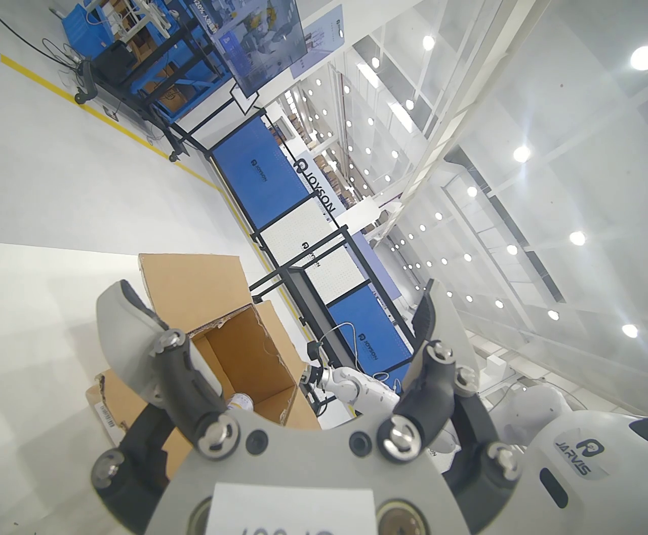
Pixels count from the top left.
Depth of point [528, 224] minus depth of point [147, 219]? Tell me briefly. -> By about 8.9ft.
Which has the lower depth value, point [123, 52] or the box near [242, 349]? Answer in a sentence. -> It looks like the box near [242, 349] is nearer.
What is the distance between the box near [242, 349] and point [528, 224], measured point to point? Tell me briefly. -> Best guess: 18.9ft.
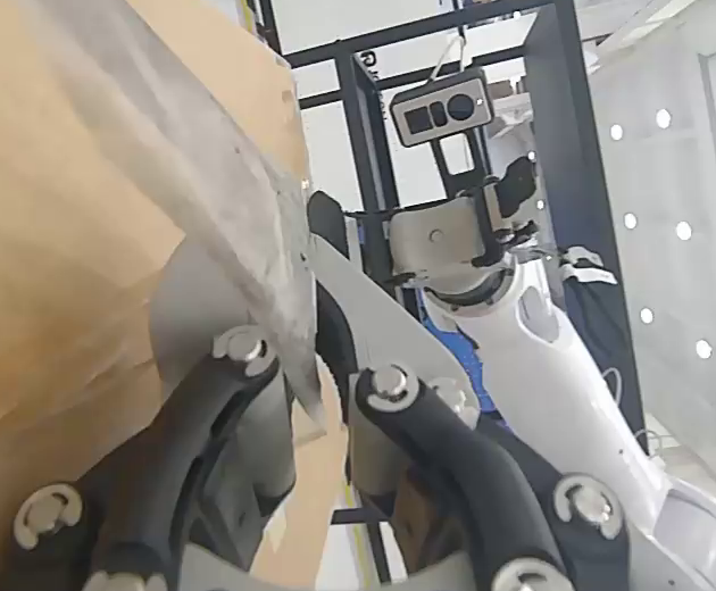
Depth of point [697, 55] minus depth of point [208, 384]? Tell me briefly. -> By about 16.7ft.
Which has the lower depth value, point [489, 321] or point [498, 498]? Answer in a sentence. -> It looks like point [498, 498] is nearer.
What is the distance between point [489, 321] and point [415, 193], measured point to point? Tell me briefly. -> Best guess: 8.6ft.
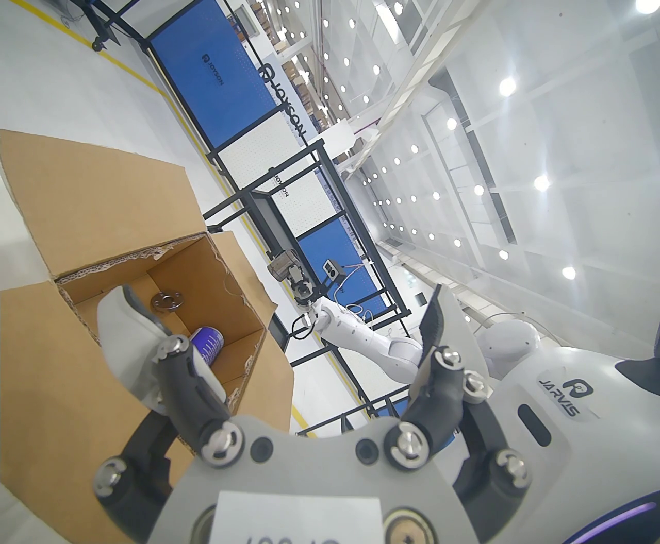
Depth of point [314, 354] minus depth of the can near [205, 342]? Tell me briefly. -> By about 2.4ft.
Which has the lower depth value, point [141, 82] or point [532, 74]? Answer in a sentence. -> It looks like point [141, 82] is nearer.
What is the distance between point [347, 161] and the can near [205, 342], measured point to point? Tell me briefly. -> Best guess: 20.8ft.
